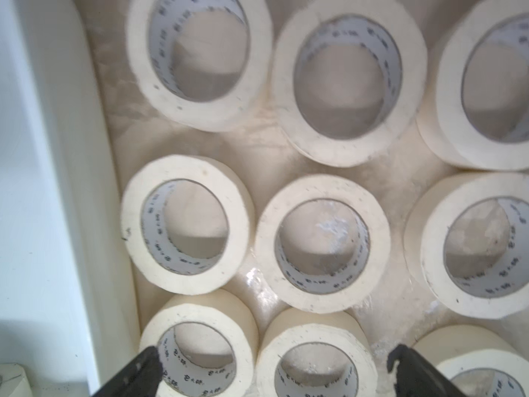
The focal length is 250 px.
Q1. Is my hand over to the right of the masking tape roll at pixel <183, 274>? Answer yes or no.
A1. yes

Q2. Does the gripper have to shift right to be in line with the removed roll at pixel <488, 294>, which stays put? Answer yes or no.
A2. yes

